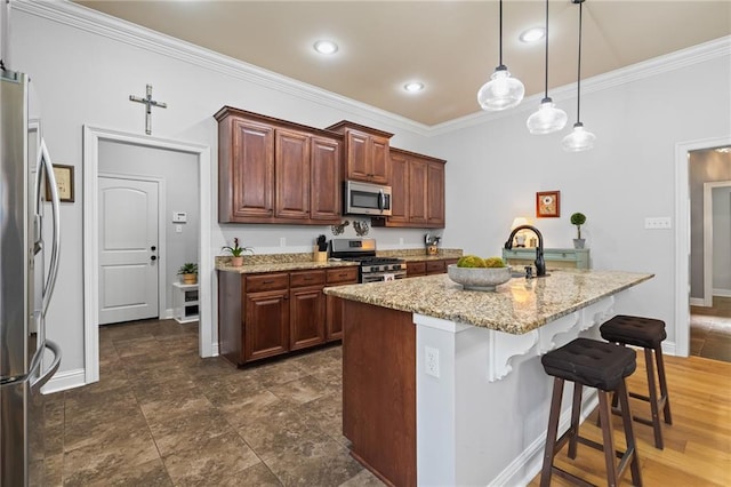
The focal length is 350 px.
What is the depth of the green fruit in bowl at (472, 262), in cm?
166.9
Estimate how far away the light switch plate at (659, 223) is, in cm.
354.9
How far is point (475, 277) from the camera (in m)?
1.63
